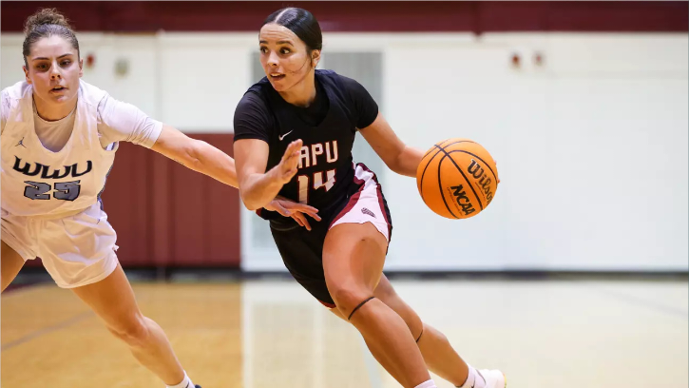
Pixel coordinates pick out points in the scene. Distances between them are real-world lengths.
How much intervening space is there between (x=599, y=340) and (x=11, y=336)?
17.1 feet

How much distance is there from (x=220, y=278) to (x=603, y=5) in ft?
23.8

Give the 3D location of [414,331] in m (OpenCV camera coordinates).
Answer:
(0.35, 0.69, 6.25)

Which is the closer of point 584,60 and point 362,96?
point 362,96

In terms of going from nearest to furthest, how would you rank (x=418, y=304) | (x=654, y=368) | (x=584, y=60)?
(x=654, y=368)
(x=418, y=304)
(x=584, y=60)

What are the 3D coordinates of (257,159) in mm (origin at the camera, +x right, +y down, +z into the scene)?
(-365, -145, 5211)

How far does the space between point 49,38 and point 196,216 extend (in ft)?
45.2

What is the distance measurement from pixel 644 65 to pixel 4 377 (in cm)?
1311

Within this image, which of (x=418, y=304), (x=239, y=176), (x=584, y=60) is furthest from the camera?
(x=584, y=60)

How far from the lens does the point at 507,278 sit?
63.0 ft

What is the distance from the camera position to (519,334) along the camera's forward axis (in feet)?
36.4

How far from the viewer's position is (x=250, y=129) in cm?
530

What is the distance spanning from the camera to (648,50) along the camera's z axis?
19.0 metres

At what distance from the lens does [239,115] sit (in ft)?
17.7

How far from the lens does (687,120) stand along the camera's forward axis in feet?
62.4

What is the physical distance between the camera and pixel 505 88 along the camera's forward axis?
19219 mm

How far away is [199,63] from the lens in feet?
63.3

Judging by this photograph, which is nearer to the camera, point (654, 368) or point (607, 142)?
point (654, 368)

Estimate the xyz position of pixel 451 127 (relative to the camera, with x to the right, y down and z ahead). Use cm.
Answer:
(166, -102, 1925)

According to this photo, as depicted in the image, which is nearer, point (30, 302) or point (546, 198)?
point (30, 302)

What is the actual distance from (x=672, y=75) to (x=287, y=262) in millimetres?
13947

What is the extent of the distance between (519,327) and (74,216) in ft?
20.3

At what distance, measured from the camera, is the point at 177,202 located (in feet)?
63.8
